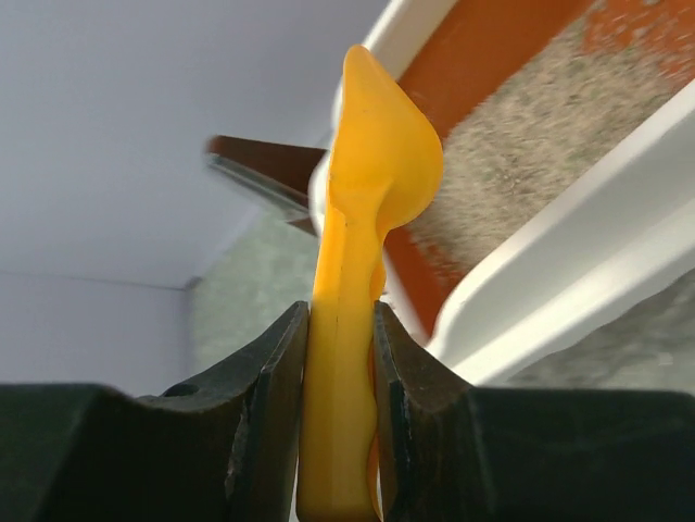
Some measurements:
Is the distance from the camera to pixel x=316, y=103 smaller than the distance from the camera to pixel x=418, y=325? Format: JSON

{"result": false}

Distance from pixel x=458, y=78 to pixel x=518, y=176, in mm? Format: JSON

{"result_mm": 112}

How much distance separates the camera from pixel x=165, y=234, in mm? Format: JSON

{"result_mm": 839}

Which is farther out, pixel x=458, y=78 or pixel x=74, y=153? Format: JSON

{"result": "pixel x=74, y=153"}

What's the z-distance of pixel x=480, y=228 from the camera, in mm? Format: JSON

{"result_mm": 417}

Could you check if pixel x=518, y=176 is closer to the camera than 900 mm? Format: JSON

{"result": true}

